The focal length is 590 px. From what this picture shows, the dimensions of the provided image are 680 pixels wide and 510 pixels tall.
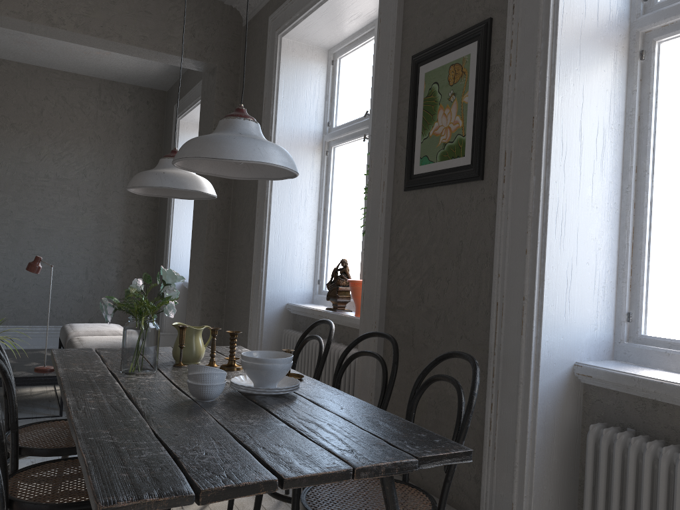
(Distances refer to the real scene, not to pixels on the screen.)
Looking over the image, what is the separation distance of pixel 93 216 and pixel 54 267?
746 millimetres

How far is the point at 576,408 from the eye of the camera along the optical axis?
201 cm

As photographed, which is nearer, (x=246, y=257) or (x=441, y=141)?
(x=441, y=141)

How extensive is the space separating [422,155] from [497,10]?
648 millimetres

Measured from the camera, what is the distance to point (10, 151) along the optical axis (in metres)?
6.69

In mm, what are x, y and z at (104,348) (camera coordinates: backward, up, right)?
(-2775, -443, -1231)

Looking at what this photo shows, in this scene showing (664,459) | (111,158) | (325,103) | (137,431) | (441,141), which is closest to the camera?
(137,431)

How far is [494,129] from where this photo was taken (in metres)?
2.18

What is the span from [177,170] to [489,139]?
1290 mm

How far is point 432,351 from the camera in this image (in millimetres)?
2417

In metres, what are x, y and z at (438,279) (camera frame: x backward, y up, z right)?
(-2.42, -0.10, 0.30)

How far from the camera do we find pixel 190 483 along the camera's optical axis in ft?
3.96

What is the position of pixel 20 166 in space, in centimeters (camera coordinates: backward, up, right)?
(-675, 102, -395)

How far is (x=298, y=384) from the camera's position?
2.01m

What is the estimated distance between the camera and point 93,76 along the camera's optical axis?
7.12 m

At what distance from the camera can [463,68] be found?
2.35 meters

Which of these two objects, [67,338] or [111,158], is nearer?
[67,338]

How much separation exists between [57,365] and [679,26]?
260cm

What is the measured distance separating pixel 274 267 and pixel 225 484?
2.98 m

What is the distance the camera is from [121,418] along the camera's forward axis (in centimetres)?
162

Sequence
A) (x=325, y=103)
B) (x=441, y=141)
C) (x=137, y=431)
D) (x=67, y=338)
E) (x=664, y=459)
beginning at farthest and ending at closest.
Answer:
(x=67, y=338), (x=325, y=103), (x=441, y=141), (x=664, y=459), (x=137, y=431)

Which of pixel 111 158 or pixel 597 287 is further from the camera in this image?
pixel 111 158

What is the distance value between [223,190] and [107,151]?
125 inches
